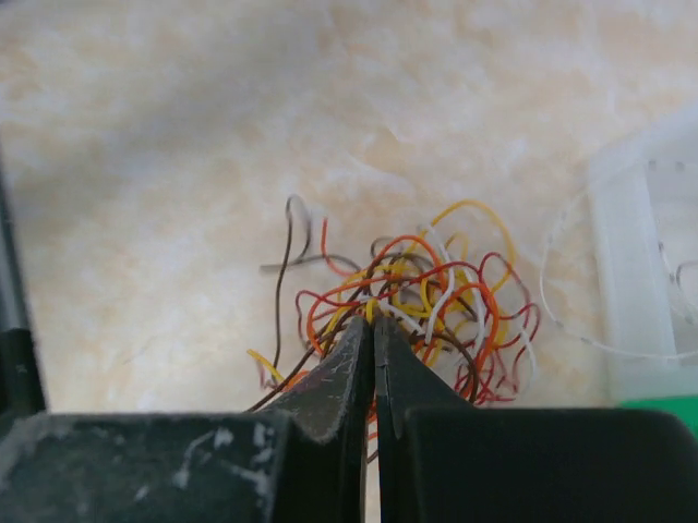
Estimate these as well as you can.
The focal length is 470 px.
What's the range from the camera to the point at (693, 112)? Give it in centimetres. Around 18.7 centimetres.
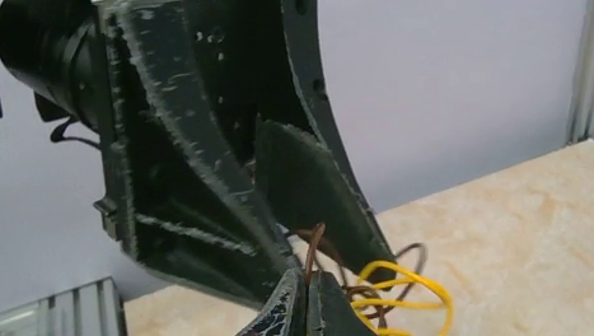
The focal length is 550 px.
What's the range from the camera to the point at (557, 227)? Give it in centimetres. Around 66.3 centimetres.
